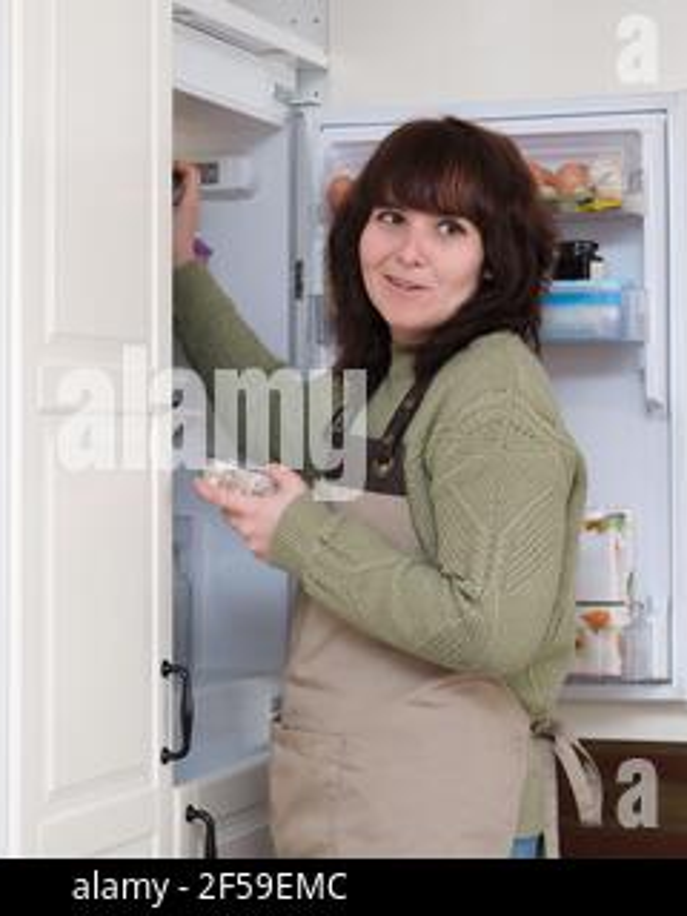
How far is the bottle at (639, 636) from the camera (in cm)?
235.4
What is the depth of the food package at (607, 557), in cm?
234.0
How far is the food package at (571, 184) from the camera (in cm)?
232.0
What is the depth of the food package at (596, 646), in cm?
232.4
